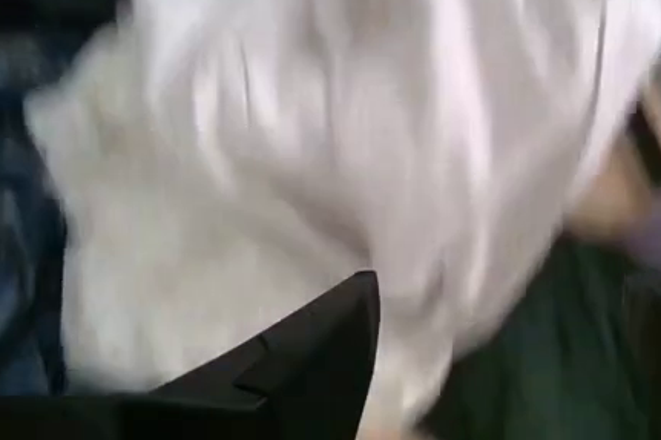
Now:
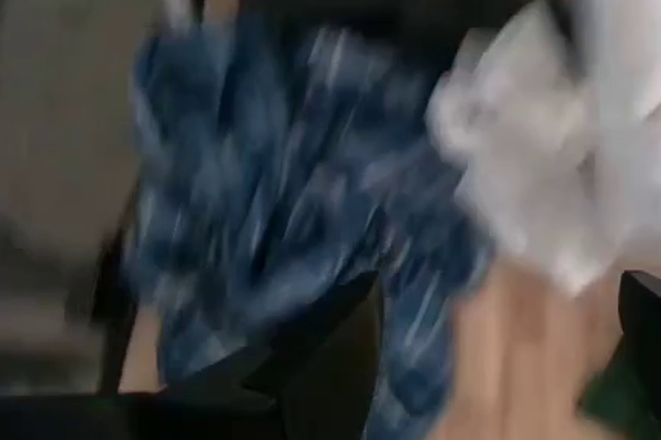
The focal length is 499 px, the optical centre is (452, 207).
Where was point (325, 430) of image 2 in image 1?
on the gripper
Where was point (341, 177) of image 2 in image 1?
[0, 187]
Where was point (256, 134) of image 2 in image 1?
out of view
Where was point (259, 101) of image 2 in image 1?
out of view
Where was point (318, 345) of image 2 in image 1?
on the gripper
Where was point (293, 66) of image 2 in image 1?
out of view
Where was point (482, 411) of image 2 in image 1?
hidden
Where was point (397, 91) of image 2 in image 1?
[47, 74]
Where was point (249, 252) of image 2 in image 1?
out of view
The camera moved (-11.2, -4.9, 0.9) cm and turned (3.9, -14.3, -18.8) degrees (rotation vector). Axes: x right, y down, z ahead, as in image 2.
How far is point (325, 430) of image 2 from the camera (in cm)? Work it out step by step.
In image 1: it moves with the camera, so can't triangulate
Depth ≈ 7.1 cm
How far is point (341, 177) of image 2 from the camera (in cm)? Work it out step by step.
In image 1: (0, 187)
Lens distortion: too large to triangulate
Depth ≈ 39.7 cm
